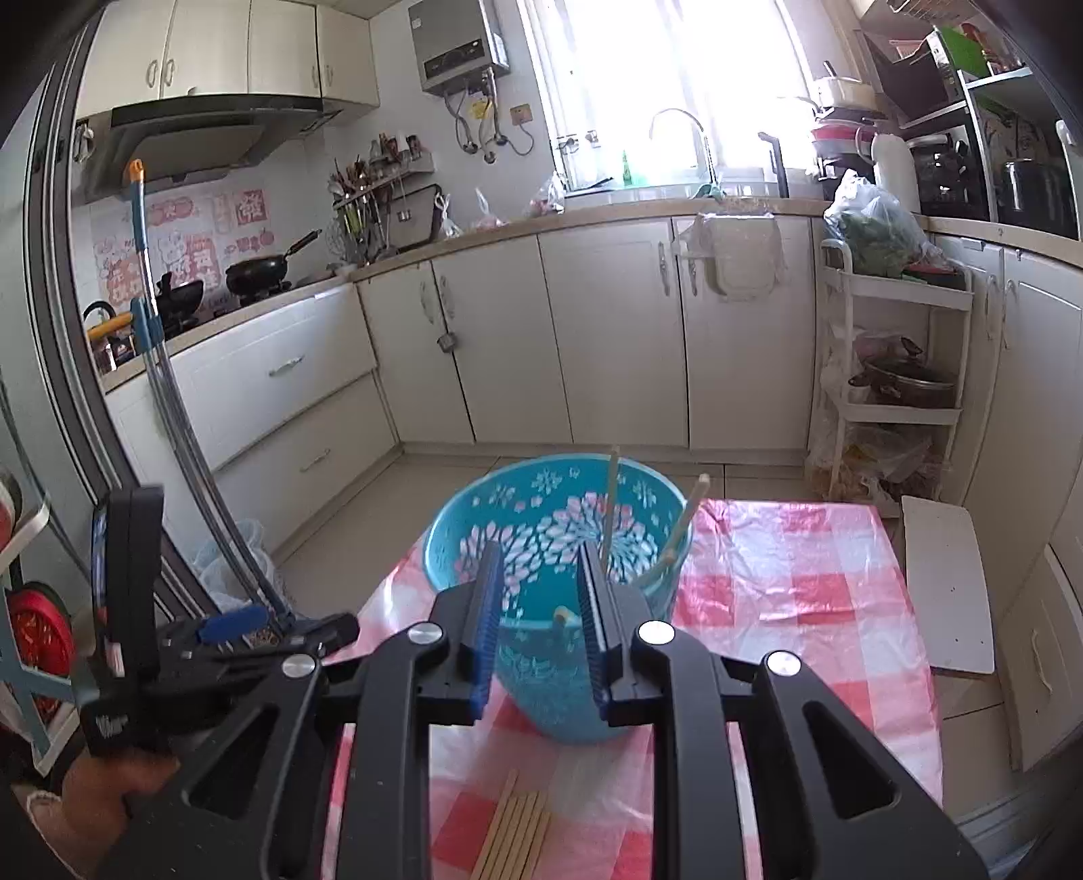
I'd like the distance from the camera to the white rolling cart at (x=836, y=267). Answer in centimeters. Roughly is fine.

About 66 cm

